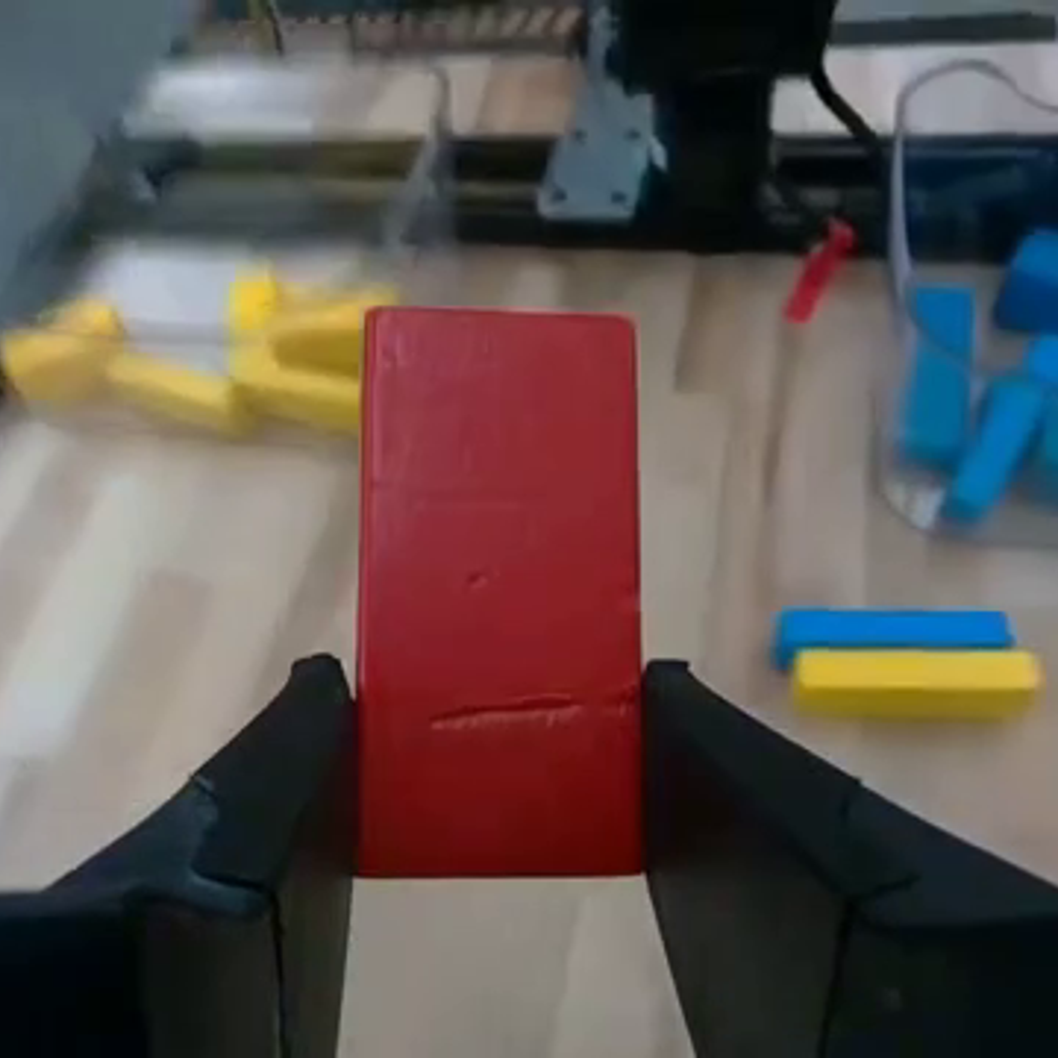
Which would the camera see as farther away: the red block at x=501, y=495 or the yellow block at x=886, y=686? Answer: the yellow block
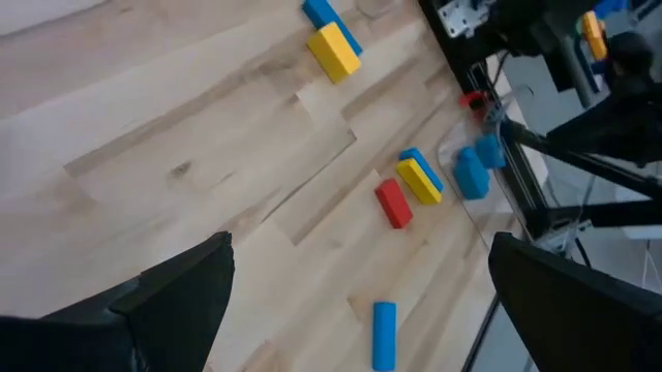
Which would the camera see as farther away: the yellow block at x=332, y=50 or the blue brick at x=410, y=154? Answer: the blue brick
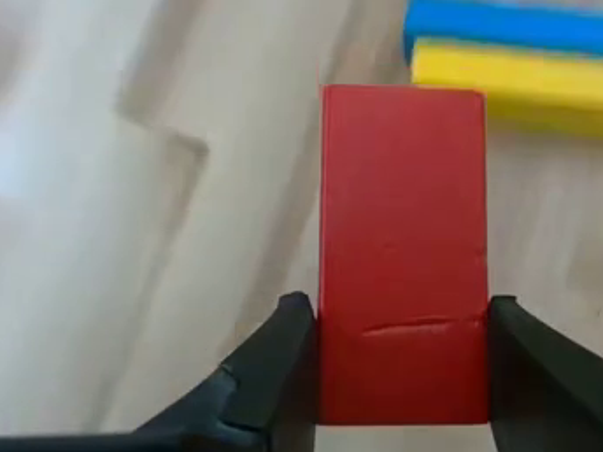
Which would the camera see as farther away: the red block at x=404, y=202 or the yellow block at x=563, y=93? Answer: the yellow block
